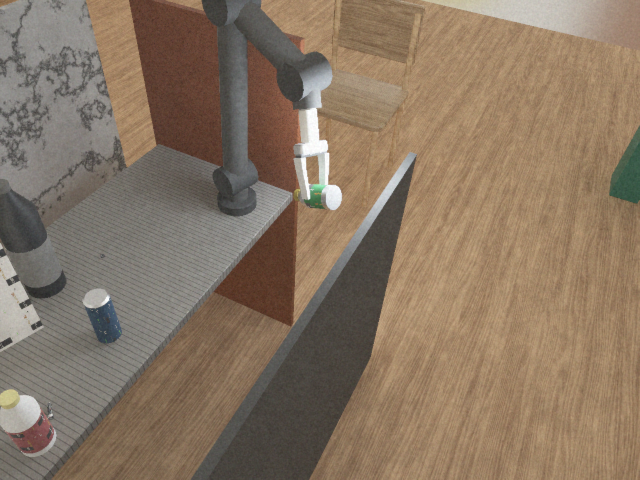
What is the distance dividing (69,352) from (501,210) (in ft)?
6.982

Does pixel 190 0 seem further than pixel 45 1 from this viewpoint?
Yes

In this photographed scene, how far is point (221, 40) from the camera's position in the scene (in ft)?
3.738

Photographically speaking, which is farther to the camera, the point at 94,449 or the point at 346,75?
the point at 346,75

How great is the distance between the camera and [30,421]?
2.971ft

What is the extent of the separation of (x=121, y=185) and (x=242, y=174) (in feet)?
1.334

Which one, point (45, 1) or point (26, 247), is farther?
point (45, 1)

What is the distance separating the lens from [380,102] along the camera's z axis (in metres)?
2.415

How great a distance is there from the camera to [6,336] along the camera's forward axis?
111.4 cm

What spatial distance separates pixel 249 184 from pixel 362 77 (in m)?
1.372

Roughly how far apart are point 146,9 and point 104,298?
2.639ft

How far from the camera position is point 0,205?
41.72 inches

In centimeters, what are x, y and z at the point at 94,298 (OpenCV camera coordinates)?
(-46.7, 12.1, 107.7)

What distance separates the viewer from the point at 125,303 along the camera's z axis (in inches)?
48.76

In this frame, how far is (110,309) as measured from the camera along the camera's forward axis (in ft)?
3.601

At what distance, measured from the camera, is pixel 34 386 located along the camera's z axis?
3.518 feet

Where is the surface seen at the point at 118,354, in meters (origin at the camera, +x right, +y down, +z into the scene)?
(-0.441, 0.251, 1.138)
